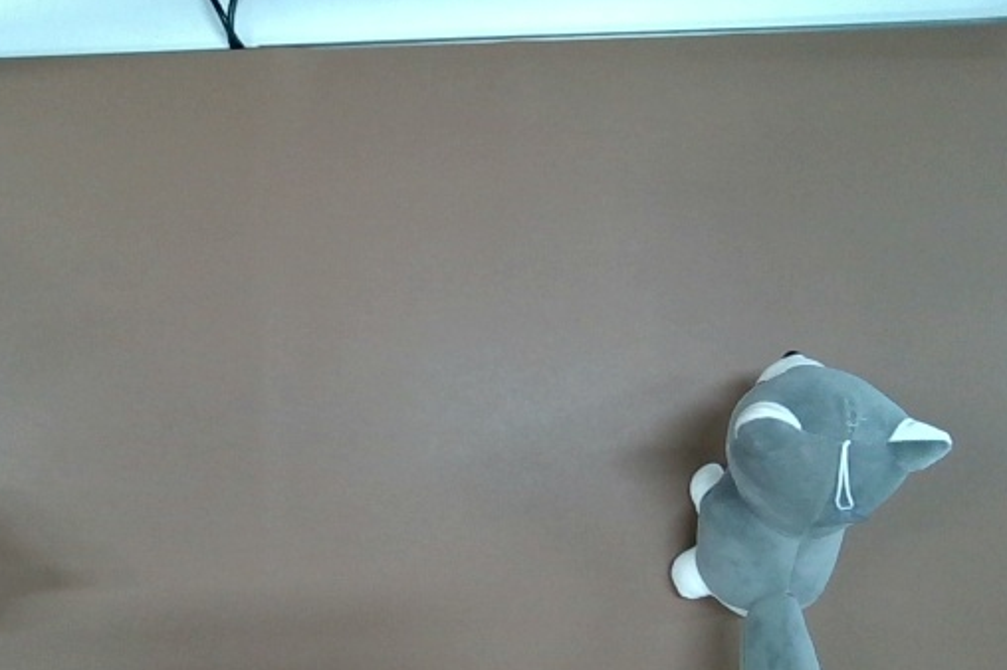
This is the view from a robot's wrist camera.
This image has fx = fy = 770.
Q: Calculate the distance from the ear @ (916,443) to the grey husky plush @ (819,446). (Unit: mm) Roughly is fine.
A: 61mm
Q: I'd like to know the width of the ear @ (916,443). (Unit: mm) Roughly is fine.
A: 32mm
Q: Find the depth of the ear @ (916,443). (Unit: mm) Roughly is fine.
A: 489mm
